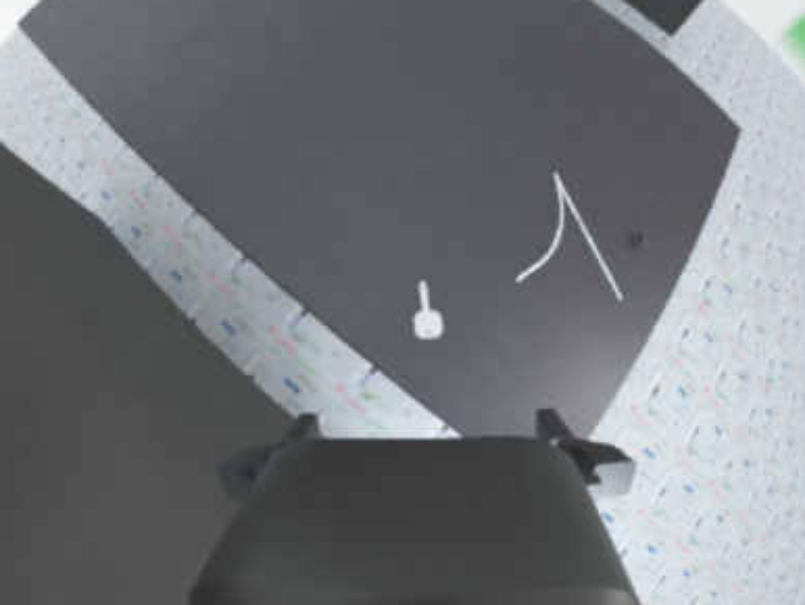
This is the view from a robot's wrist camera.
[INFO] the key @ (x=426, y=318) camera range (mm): 418
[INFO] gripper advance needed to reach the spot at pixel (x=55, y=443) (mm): 49
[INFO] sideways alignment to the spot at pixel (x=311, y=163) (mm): 147 to the left
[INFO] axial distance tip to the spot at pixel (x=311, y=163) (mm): 311
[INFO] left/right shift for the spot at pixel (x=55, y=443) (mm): 365 to the left
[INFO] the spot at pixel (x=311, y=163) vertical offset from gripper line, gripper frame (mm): 159 up
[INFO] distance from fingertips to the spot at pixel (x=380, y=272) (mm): 275
